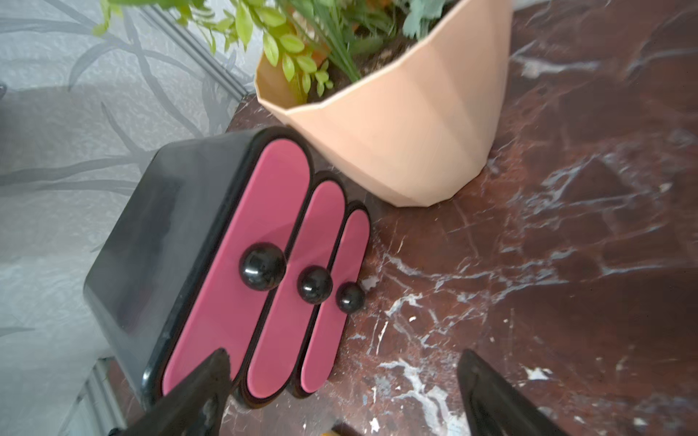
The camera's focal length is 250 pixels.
Question: what depth is the bottom knob at <349, 297> at
Measure in cm. Format: JSON
Answer: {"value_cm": 24.0}

Question: Can you tell whether the bottom knob at <349, 297> is broader than 7 centimetres? Format: JSON
Answer: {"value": false}

Question: Tell me the width of the top knob at <262, 267> in the real world. Measure in cm. Format: JSON
Answer: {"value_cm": 2.7}

Question: Along the viewing direction, how far away is the top knob at <262, 267> in cm? Format: JSON
Answer: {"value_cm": 15.6}

